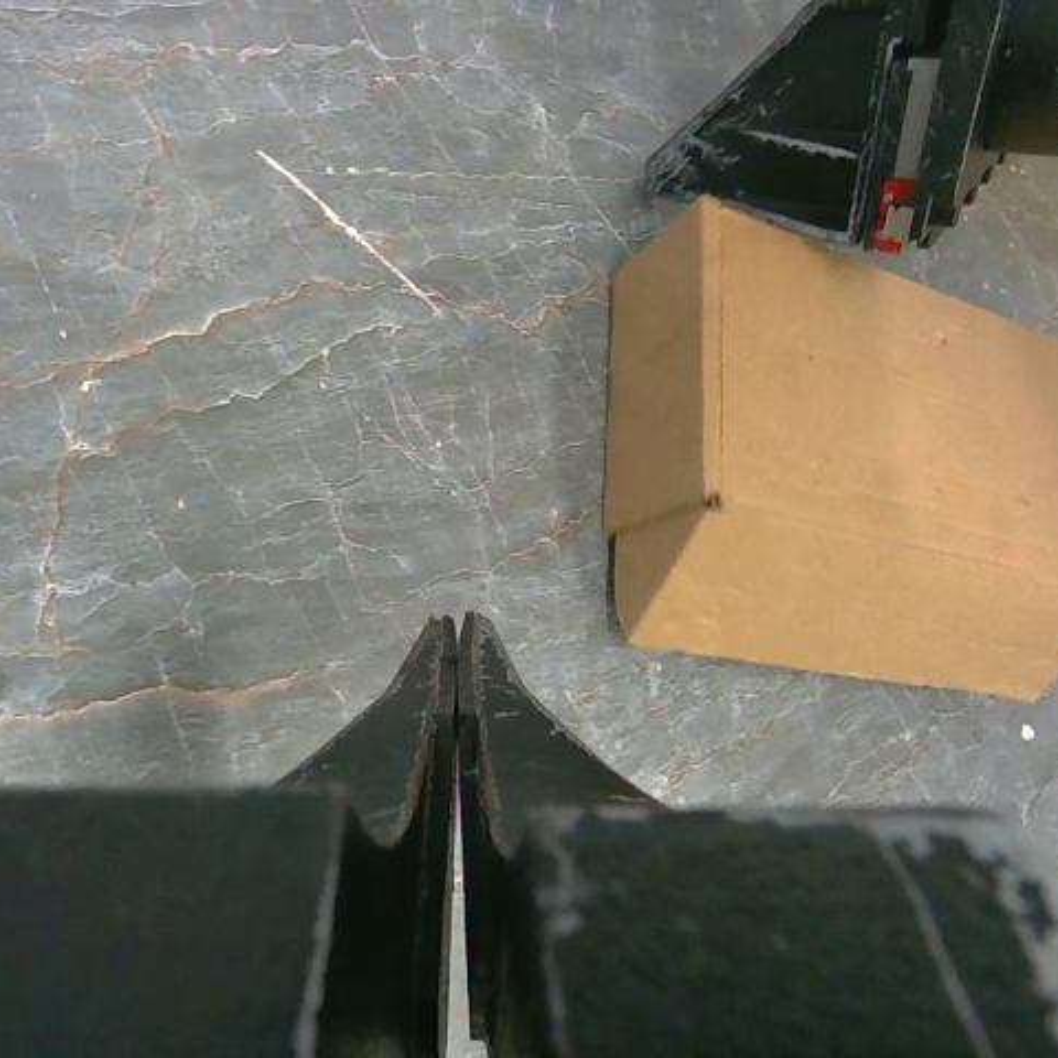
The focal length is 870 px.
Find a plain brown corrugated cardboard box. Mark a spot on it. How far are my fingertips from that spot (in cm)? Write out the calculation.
Where the fingertips would meet: pixel (456, 644), depth ≈ 14.9 cm
Plain brown corrugated cardboard box: pixel (869, 479), depth ≈ 24.7 cm
Forward = object depth − fingertip depth = 24.7 − 14.9 = 9.8 cm
Right of the fingertips ≈ 11.7 cm
Down from the fingertips ≈ -3.4 cm
Straight-line distance = √(forward² + right² + down²) = √(9.8² + 11.7² + (-3.4)²) = 15.6 cm
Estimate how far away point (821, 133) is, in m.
0.249
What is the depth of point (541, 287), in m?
0.278
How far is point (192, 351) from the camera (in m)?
0.227
